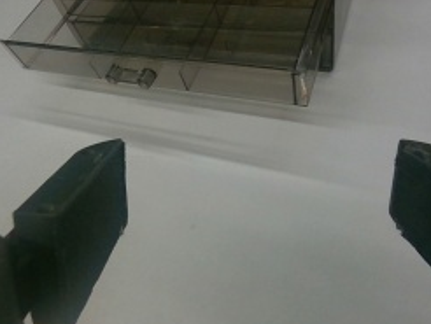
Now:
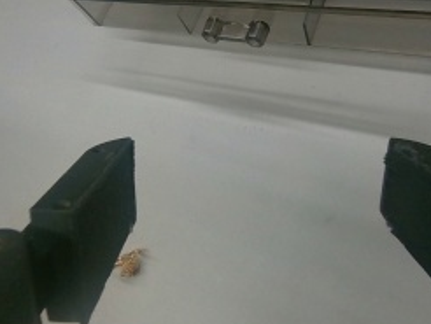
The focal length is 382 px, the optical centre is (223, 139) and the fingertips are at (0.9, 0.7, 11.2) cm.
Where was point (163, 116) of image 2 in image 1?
[73, 146]
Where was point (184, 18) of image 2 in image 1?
[95, 65]
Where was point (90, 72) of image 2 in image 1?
[15, 109]
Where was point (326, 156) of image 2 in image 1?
[199, 178]
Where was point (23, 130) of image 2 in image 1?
out of view
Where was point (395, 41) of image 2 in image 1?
[242, 88]
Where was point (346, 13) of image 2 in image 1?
[206, 65]
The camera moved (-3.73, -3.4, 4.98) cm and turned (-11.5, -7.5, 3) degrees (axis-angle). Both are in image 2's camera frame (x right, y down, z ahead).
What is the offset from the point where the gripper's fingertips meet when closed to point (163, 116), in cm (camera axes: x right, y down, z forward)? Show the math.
Same point in image 1: (73, 146)
Lens distortion: small
Without the rotation = (73, 146) rotated by (11.5, 7.5, -3) degrees = (125, 76)
Shift in y = 76 - 116 = -40 px
Pixels from centre = 76 - 139 = -63 px
Depth = (focal length * move down - pixels from centre * move ahead) / shift = (382 * (-3.4) - (-63) * 4.98) / (-40) = (-1298.8 - (-313.74)) / (-40) = -985.06 / (-40) = 24.6 cm
Right of the camera = (x - centre x) * depth / focal length = (163 - 223) * 24.6 / 382 = -3.9 cm
Down from the camera = (y - centre y) * depth / focal length = (116 - 139) * 24.6 / 382 = -1.5 cm
From the fingertips = (right, down, depth) - fingertips = (-3.9, -1.5, 24.6) - (0.9, 0.7, 11.2) = (-4.8, -2.2, 13.4) cm
Between the fingers? no
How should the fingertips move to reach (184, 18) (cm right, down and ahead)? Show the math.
Same point in image 1: (95, 65)
Lens distortion: small
Without the rotation = (95, 65) rotated by (11.5, 7.5, -3) degrees = (137, -9)
Shift in x = 137 - 184 = -47 px
Pixels from centre = 137 - 223 = -86 px
Depth = (focal length * move right - pixels from centre * move ahead) / shift = (382 * (-3.73) - (-86) * 4.98) / (-47) = (-1424.86 - (-428.28)) / (-47) = -996.58 / (-47) = 21.2 cm
Right of the camera = (x - centre x) * depth / focal length = (184 - 223) * 21.2 / 382 = -2.2 cm
Down from the camera = (y - centre y) * depth / focal length = (18 - 139) * 21.2 / 382 = -6.7 cm
From the fingertips = (right, down, depth) - fingertips = (-2.2, -6.7, 21.2) - (0.9, 0.7, 11.2) = (-3.1, -7.4, 10.0) cm
Between the fingers? no
